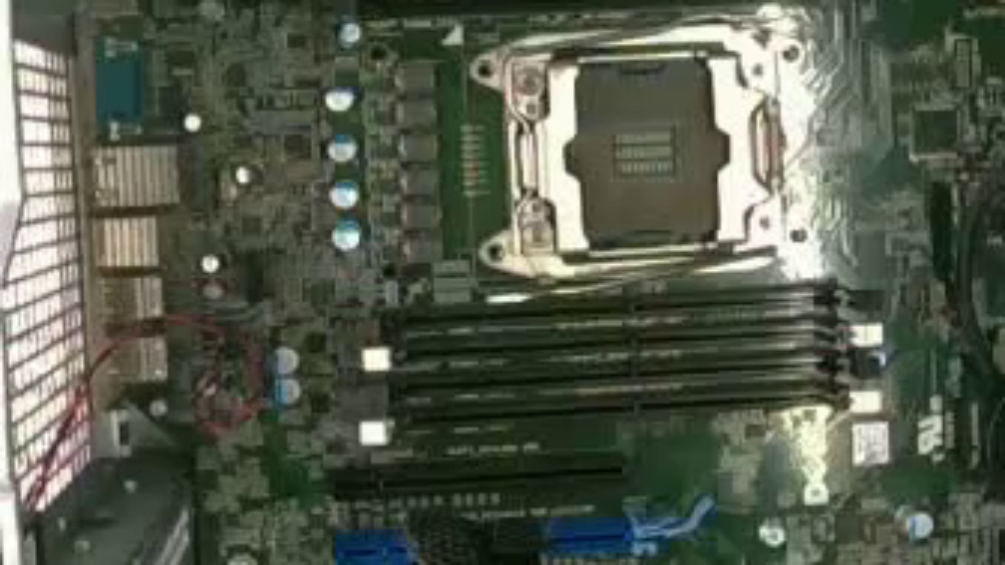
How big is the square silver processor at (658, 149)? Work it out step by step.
True span ≈ 8.3 cm
Edges: (511, 157), (783, 144)
Apparent span = √((783 - 511)² + (157 - 144)²) = 272 px
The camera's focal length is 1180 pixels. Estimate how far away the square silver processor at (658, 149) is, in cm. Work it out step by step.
Depth = focal length × true span / apparent span = 1180 × 8.3 / 272 = 36.0 cm
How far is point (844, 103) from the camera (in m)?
0.363
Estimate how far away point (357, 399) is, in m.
0.358
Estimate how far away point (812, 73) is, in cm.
36.1
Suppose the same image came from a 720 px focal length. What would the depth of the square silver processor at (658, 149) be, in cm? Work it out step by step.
Depth = focal length × true span / apparent span = 720 × 8.3 / 272 = 22.0 cm
